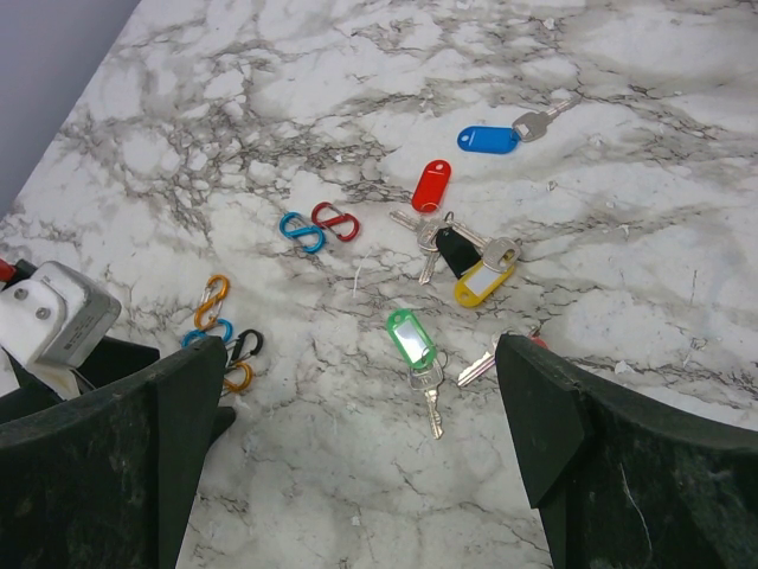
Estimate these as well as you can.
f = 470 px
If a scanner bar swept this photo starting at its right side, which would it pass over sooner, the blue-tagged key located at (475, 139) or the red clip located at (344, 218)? the blue-tagged key
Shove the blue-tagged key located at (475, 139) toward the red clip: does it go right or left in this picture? left
